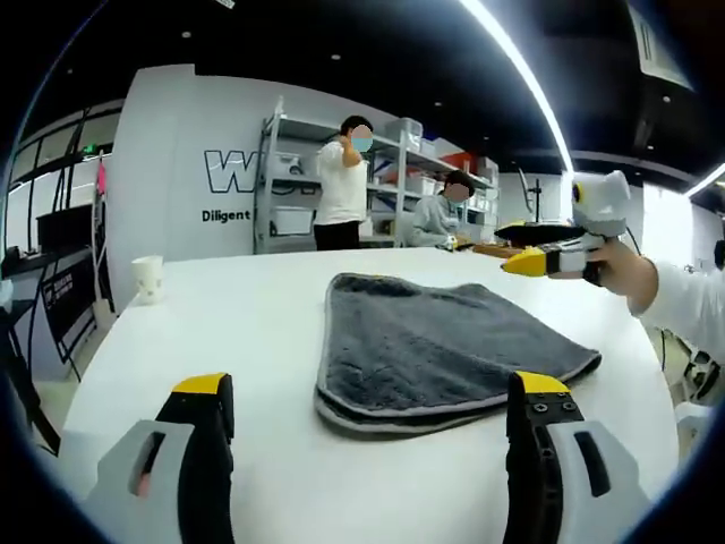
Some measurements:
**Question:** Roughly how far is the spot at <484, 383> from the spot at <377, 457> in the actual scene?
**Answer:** 11.9 centimetres

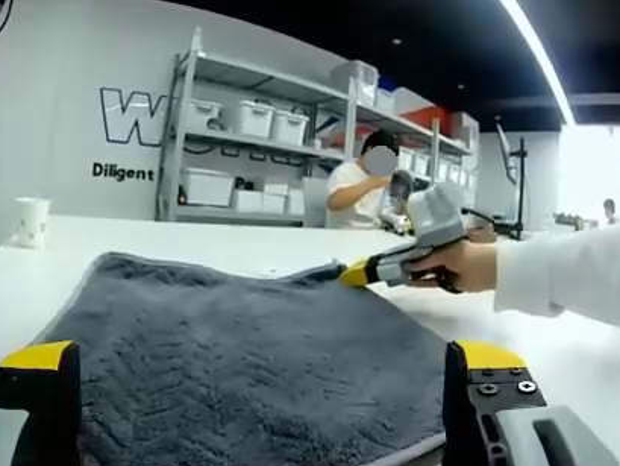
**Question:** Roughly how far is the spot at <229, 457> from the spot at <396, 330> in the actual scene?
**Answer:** 22.9 centimetres

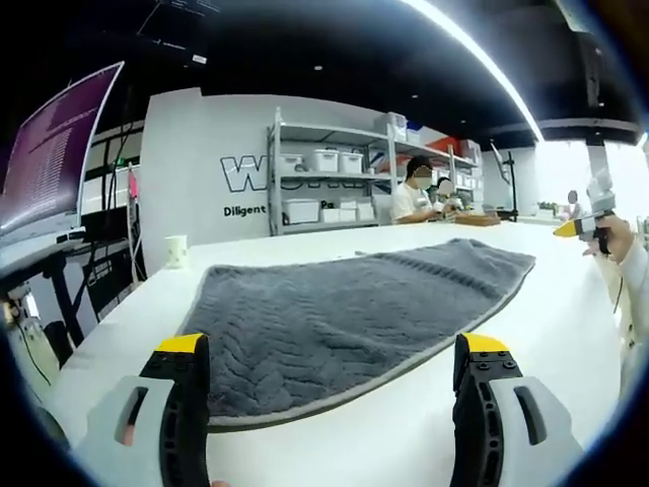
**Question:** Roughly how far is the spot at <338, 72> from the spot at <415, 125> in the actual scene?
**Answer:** 228.8 centimetres

